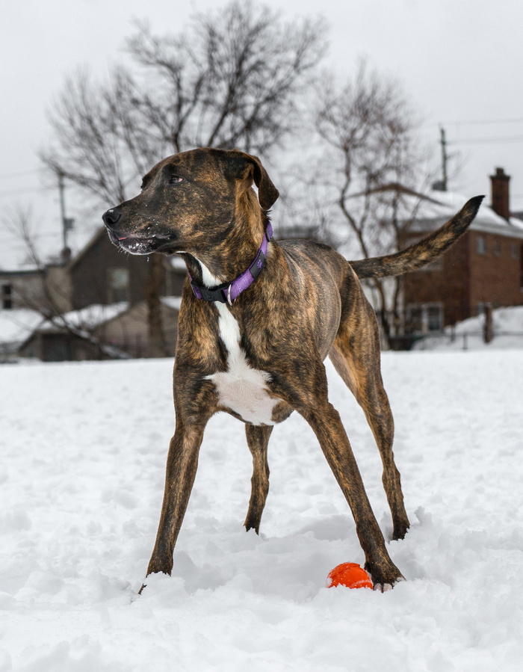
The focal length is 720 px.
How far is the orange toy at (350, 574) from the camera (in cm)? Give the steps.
Opposite edges: (327, 579), (371, 581)
Actual span ≈ 18.7 cm
Apparent span = sqrt((371 - 327)^2 + (581 - 579)^2) = 44 px
Distance = focal length * actual span / apparent span = 720 * 18.7 / 44 = 306.0 cm
